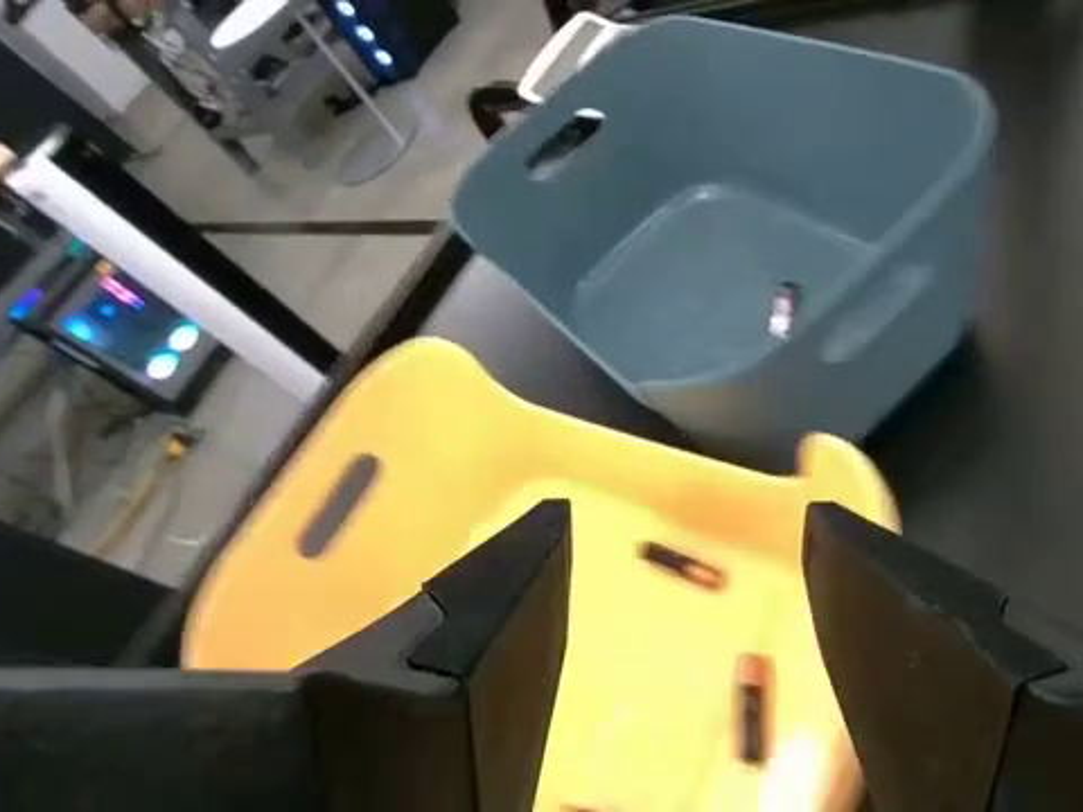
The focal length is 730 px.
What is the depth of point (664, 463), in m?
0.32
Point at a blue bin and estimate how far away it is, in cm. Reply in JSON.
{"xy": [745, 165], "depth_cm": 48.2}
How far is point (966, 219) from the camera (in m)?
0.29
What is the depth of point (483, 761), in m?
0.07
